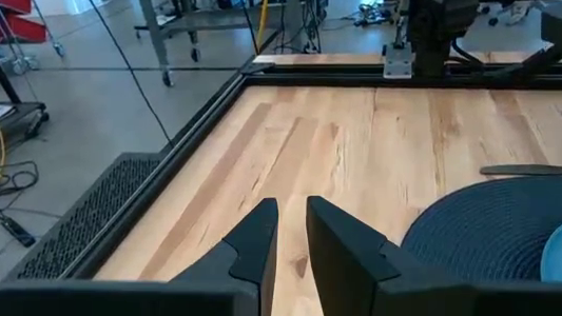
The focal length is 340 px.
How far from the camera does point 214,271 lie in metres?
0.061

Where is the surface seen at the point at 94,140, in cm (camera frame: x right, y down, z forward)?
(-127.5, -11.9, 225.5)

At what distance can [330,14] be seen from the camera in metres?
3.792

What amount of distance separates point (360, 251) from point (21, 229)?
2035 millimetres

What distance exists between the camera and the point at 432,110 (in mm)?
587

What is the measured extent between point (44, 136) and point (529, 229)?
2.837m

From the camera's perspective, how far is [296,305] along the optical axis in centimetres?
32.8

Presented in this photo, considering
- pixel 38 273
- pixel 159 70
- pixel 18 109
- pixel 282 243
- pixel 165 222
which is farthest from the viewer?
pixel 159 70

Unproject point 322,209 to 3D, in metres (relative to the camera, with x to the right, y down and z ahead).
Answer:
(0.011, 0.014, 0.095)

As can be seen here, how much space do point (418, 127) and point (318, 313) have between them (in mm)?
348

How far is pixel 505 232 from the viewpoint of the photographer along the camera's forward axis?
0.371m

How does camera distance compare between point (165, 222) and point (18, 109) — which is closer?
point (165, 222)

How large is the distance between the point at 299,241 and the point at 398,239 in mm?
107

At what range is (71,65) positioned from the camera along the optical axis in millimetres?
3559

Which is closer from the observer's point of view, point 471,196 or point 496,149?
point 471,196

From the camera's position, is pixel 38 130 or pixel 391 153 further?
pixel 38 130

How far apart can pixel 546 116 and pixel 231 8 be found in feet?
10.147

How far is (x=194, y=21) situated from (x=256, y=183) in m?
2.924

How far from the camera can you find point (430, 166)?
18.57 inches

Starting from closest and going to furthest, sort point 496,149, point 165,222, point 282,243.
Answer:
point 282,243 < point 165,222 < point 496,149

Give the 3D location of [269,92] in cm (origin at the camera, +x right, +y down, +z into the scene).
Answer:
(-2.5, -13.9, 71.7)

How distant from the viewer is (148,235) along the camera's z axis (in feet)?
1.379

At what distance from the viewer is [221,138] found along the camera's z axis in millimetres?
588
